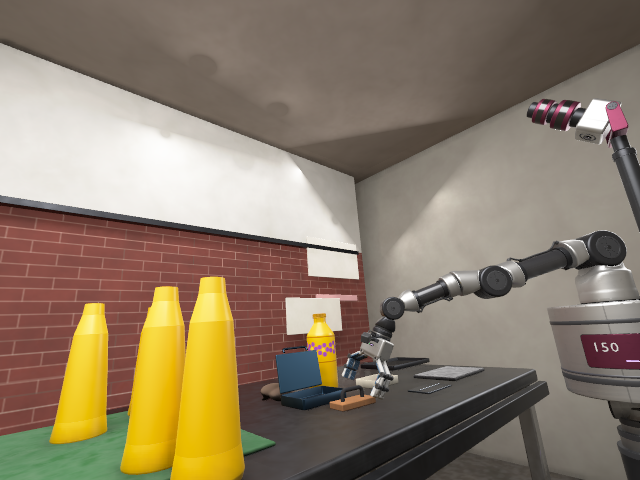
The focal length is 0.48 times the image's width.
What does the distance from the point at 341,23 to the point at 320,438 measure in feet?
6.34

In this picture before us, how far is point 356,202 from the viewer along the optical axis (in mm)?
3690

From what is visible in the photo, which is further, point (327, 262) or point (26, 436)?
point (327, 262)

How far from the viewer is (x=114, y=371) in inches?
66.30

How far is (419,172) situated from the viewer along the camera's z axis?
3109 mm

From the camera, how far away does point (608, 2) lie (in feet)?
5.67

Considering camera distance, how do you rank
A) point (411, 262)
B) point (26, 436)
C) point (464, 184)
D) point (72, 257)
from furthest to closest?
1. point (411, 262)
2. point (464, 184)
3. point (72, 257)
4. point (26, 436)

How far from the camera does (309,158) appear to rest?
310.8cm

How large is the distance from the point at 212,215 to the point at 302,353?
58.11 inches

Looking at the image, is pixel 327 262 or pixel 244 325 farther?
pixel 327 262

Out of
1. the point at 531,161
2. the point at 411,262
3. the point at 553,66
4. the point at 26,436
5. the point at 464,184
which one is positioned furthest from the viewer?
the point at 411,262

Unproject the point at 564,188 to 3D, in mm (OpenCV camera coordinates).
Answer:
(1702, -359, 2217)

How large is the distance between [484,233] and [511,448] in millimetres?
1563

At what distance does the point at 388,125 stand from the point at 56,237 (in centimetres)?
239.3

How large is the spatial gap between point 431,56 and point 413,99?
1.286ft

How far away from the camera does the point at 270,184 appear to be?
270.3cm

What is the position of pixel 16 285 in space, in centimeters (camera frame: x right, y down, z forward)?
(-144.3, 21.6, 151.4)

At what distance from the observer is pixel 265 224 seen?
2.57 meters

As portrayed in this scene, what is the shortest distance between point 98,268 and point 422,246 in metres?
2.50

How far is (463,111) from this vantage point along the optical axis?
2.56 m

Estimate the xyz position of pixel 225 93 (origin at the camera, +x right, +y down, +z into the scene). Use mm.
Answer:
(-651, -1009, 2192)

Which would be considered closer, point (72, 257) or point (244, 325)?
point (72, 257)

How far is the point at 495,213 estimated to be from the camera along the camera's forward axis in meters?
2.54
